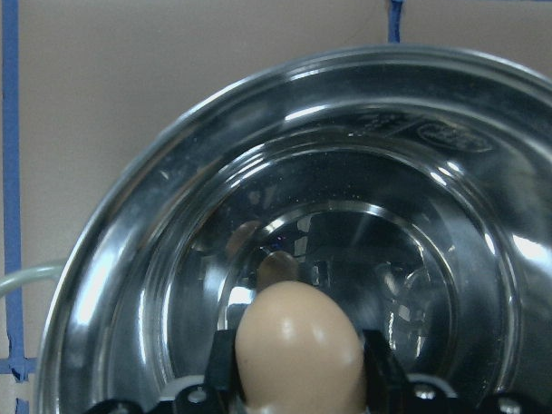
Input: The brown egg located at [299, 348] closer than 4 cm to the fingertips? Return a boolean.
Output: true
